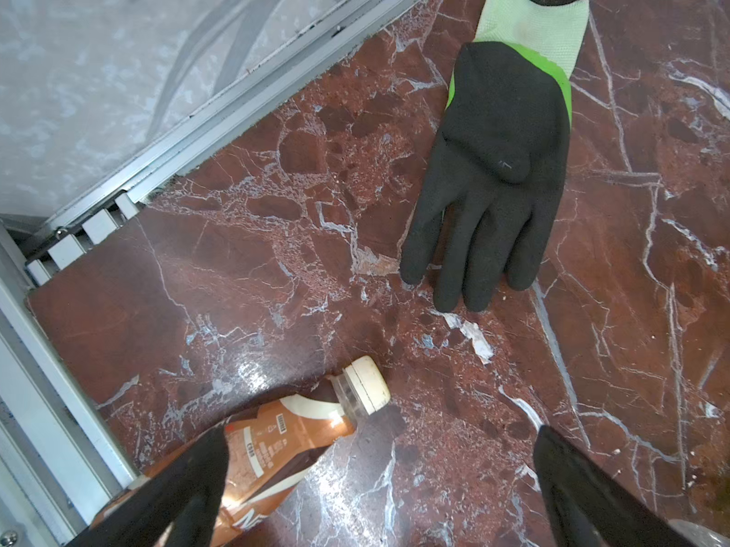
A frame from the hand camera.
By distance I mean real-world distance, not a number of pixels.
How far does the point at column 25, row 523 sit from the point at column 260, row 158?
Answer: 27.4 centimetres
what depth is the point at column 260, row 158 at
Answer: 23.3 centimetres
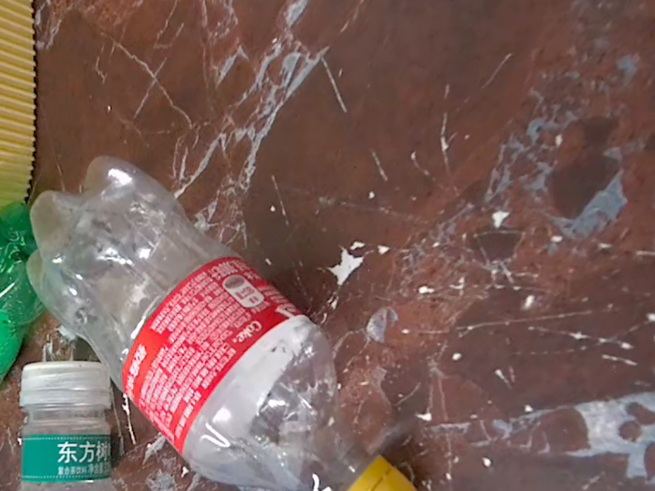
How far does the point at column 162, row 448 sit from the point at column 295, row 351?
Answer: 10.9 centimetres
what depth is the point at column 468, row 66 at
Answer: 21.3 centimetres
